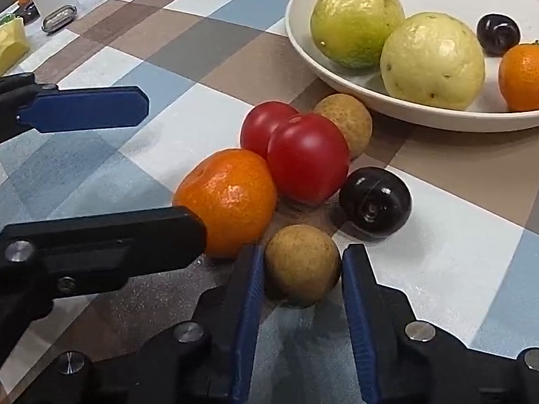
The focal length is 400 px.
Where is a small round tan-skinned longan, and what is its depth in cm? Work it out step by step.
Position in the image: (303, 263)
Edge pixels: (299, 224), (306, 306)
Apparent size = √((306 − 299)² + (306 − 224)²) = 82 px
Real size ≈ 2.6 cm
Depth = focal length × real size / apparent size = 400 × 2.6 / 82 = 12.7 cm
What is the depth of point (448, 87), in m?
0.145
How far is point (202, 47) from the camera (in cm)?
26.3
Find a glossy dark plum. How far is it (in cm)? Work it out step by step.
Position in the image: (375, 199)
Edge pixels: (345, 181), (404, 223)
Apparent size = √((404 − 345)² + (223 − 181)²) = 72 px
Real size ≈ 2.6 cm
Depth = focal length × real size / apparent size = 400 × 2.6 / 72 = 14.4 cm
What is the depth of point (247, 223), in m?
0.129
